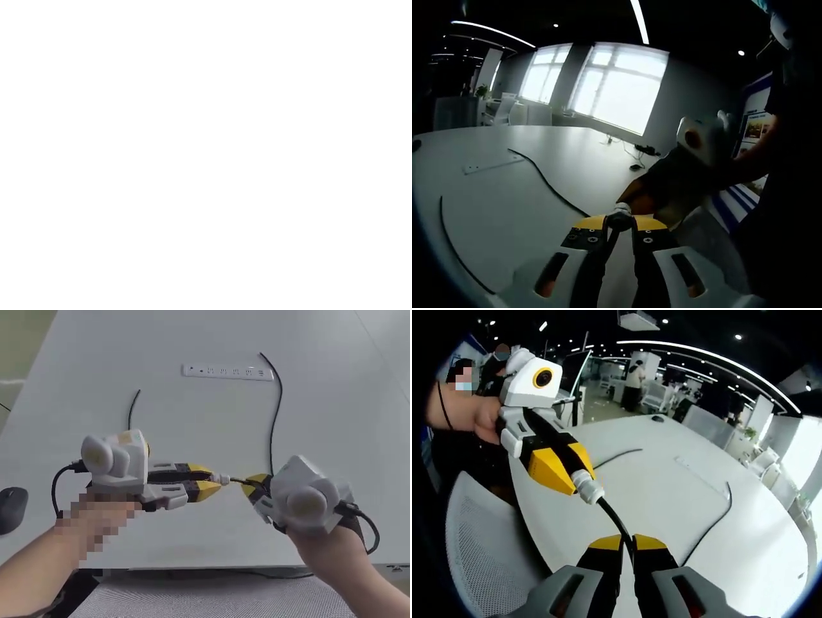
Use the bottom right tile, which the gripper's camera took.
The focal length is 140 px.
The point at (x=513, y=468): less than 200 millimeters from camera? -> No.
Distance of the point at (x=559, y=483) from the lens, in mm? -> 108 millimeters.
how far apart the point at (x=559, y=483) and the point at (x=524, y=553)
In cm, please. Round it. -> 24 centimeters.
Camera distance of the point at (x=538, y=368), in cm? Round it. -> 10 centimeters.
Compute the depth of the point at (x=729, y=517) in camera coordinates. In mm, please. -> 358 millimeters.
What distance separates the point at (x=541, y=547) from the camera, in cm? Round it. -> 21 centimeters.
